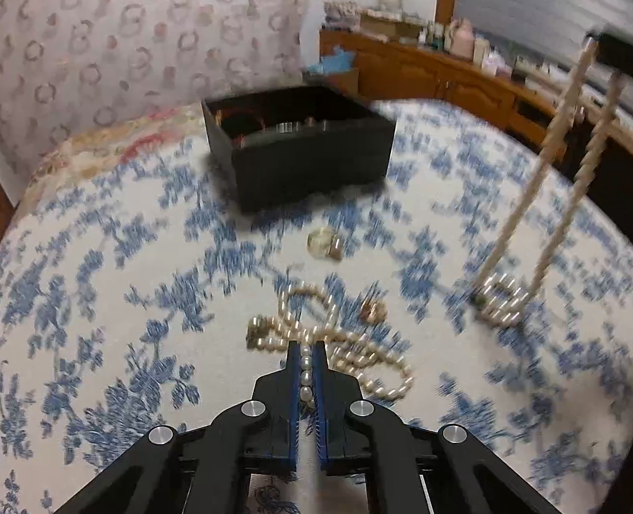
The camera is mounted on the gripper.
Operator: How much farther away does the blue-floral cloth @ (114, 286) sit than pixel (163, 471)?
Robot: Around 11.5 cm
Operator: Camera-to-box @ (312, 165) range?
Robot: Around 20.2 cm
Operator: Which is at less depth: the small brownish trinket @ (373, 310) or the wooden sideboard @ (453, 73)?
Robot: The small brownish trinket
